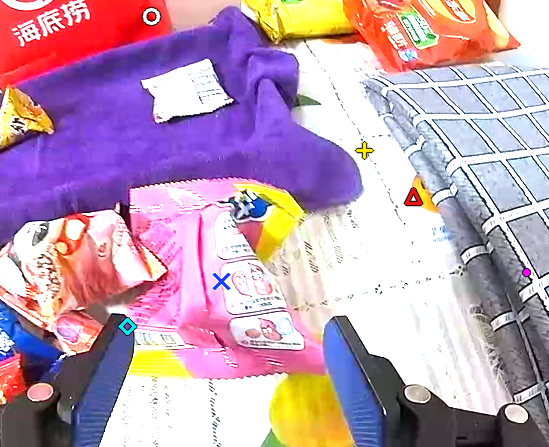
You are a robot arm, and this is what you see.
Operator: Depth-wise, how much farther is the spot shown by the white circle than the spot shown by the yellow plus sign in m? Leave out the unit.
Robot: 0.073
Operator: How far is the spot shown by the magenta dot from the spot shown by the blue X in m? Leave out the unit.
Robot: 0.153
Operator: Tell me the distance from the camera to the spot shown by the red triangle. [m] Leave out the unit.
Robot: 0.226
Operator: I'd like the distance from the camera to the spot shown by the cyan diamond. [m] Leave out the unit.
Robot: 0.099
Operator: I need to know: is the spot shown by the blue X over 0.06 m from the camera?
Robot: Yes
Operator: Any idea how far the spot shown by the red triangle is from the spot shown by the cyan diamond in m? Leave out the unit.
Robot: 0.192
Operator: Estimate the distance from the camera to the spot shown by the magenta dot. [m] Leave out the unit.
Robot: 0.153
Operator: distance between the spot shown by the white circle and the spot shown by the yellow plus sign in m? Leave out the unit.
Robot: 0.268
